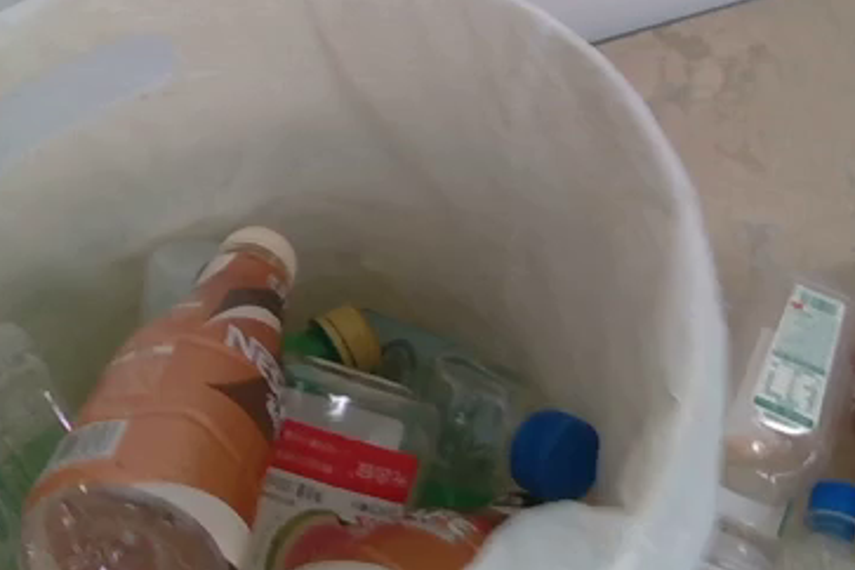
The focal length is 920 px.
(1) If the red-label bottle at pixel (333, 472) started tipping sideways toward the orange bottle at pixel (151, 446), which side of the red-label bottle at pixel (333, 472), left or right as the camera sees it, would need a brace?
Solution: left
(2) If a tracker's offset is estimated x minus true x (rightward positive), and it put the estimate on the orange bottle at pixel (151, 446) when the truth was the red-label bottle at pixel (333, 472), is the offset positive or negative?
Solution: negative
